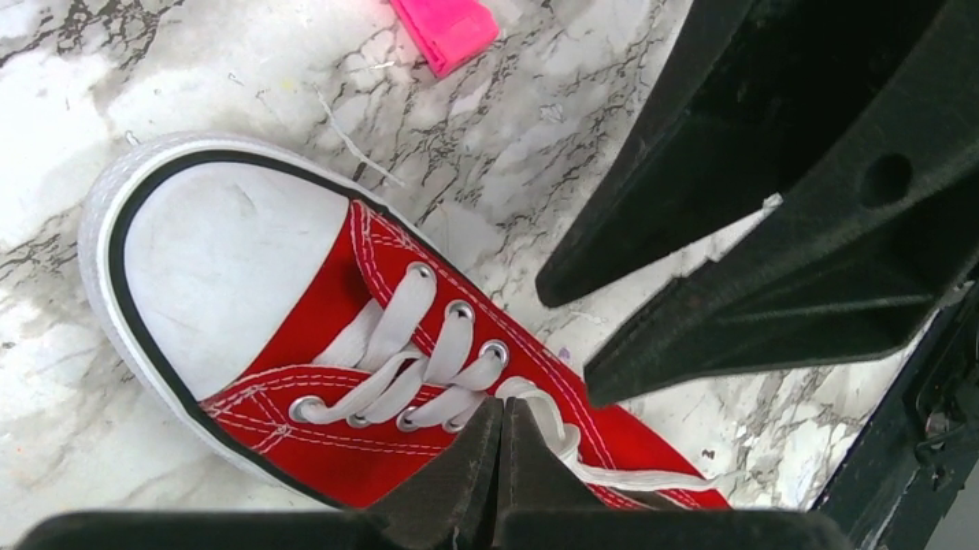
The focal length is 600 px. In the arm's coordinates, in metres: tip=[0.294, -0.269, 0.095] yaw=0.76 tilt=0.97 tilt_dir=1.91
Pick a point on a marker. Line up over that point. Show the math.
Marker: pixel (442, 26)
Where the gripper would land: (446, 395)
Gap right in the image ~ 0.008 m
Gap up in the image ~ 0.123 m
Image right, in the arm's axes = (cos(yaw), sin(yaw)) = (cos(0.76), sin(0.76)) = (0.725, 0.689)
Image up, in the arm's axes = (-sin(yaw), cos(yaw)) = (-0.689, 0.725)
Move = gap right * image right + gap up * image up = 0.008 * (0.725, 0.689) + 0.123 * (-0.689, 0.725) = (-0.079, 0.095) m
New position = tip + move = (0.294, -0.269) + (-0.079, 0.095) = (0.215, -0.174) m
Length of the move = sqrt((-0.079)**2 + 0.095**2) = 0.124 m
Lined up before the move (within 0.02 m)? 0.124 >= 0.02, so no
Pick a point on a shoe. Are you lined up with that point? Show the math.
Shoe: pixel (303, 342)
Where the gripper would land: (446, 395)
Gap right in the image ~ -0.042 m
Gap up in the image ~ 0.017 m
Image right, in the arm's axes = (cos(yaw), sin(yaw)) = (cos(0.76), sin(0.76)) = (0.725, 0.689)
Image up, in the arm's axes = (-sin(yaw), cos(yaw)) = (-0.689, 0.725)
Move = gap right * image right + gap up * image up = -0.042 * (0.725, 0.689) + 0.017 * (-0.689, 0.725) = (-0.042, -0.017) m
New position = tip + move = (0.294, -0.269) + (-0.042, -0.017) = (0.252, -0.286) m
Length of the move = sqrt((-0.042)**2 + (-0.017)**2) = 0.045 m
Lined up (within 0.02 m)? 0.045 >= 0.02, so no
